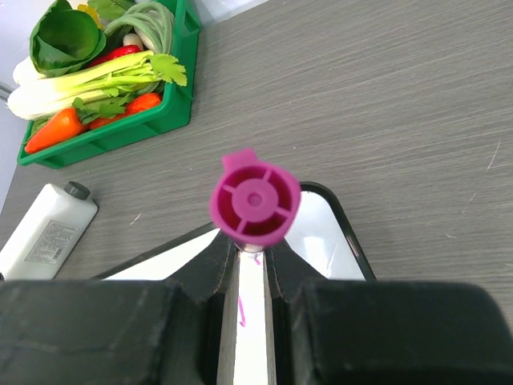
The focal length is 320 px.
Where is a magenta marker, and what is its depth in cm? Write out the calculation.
Location: (255, 198)
Edges: (218, 182), (290, 226)
Apparent size = √((290 - 218)² + (226 - 182)²) = 84 px
Actual size ≈ 1.6 cm
Distance from the camera = focal length · actual size / apparent size = 320 · 1.6 / 84 = 6.1 cm
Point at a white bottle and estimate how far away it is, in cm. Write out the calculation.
Location: (59, 216)
Edges: (23, 218), (70, 250)
Apparent size = √((70 - 23)² + (250 - 218)²) = 57 px
Actual size ≈ 8.1 cm
Distance from the camera = focal length · actual size / apparent size = 320 · 8.1 / 57 = 45.5 cm
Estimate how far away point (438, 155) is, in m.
0.29
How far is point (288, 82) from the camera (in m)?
0.40
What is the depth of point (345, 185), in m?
0.32
